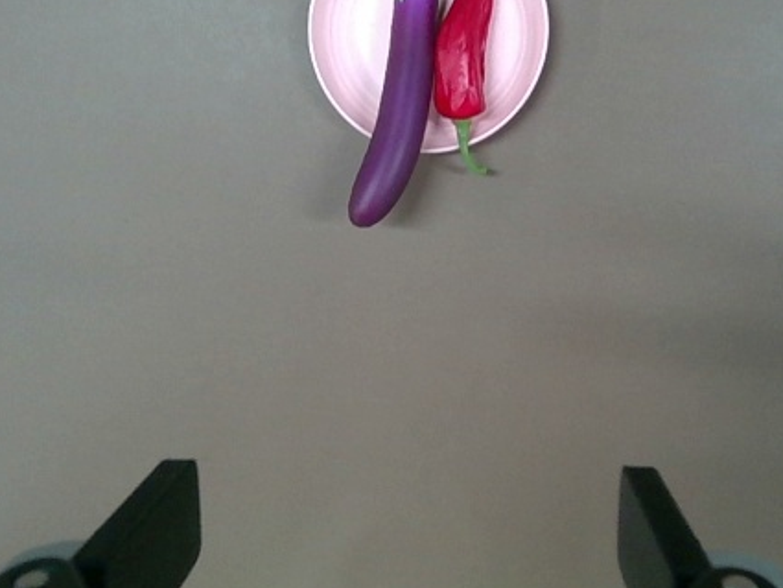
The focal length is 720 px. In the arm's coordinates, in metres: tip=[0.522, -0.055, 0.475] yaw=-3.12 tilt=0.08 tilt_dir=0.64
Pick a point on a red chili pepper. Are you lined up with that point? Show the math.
Red chili pepper: pixel (459, 65)
Going straight down, the gripper lands at: (477, 237)
Offset right in the image ~ -0.011 m
Offset up in the image ~ 0.144 m
Image right, in the arm's axes = (cos(yaw), sin(yaw)) = (cos(-3.12), sin(-3.12)) = (-1.000, -0.022)
Image up, in the arm's axes = (-sin(yaw), cos(yaw)) = (0.022, -1.000)
Move = offset right * image right + offset up * image up = -0.011 * (-1.000, -0.022) + 0.144 * (0.022, -1.000) = (0.014, -0.144) m
Goal = tip + move = (0.522, -0.055) + (0.014, -0.144) = (0.536, -0.199) m
Distance to move = sqrt(0.014**2 + (-0.144)**2) = 0.145 m
Lined up (within 0.02 m)? 0.145 >= 0.02, so no
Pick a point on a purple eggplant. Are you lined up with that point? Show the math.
Purple eggplant: pixel (395, 148)
Going straight down, the gripper lands at: (477, 237)
Offset right in the image ~ -0.060 m
Offset up in the image ~ 0.079 m
Image right, in the arm's axes = (cos(yaw), sin(yaw)) = (cos(-3.12), sin(-3.12)) = (-1.000, -0.022)
Image up, in the arm's axes = (-sin(yaw), cos(yaw)) = (0.022, -1.000)
Move = offset right * image right + offset up * image up = -0.060 * (-1.000, -0.022) + 0.079 * (0.022, -1.000) = (0.062, -0.078) m
Goal = tip + move = (0.522, -0.055) + (0.062, -0.078) = (0.584, -0.133) m
Distance to move = sqrt(0.062**2 + (-0.078)**2) = 0.100 m
Lined up (within 0.02 m)? 0.100 >= 0.02, so no
